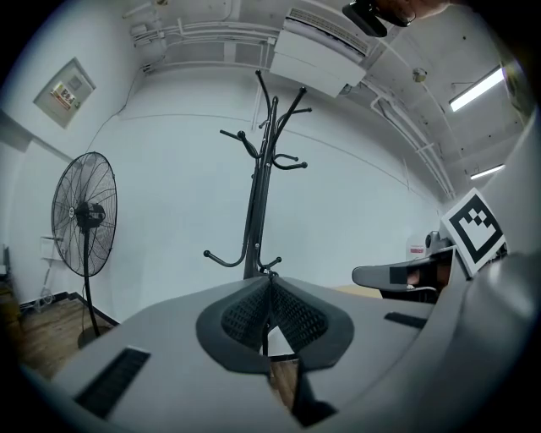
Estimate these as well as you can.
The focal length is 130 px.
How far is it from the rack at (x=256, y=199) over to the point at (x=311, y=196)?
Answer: 85.3 cm
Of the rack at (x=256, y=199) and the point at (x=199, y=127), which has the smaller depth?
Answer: the rack at (x=256, y=199)
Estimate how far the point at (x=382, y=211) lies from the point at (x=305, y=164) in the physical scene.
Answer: 162.2 cm
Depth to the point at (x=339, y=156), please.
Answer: 129.6 cm
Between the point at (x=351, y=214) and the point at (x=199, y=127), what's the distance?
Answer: 175.2 cm
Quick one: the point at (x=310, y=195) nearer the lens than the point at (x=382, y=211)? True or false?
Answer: true
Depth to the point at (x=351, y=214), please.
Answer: 120.1 cm
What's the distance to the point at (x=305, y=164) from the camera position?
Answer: 41.7 cm
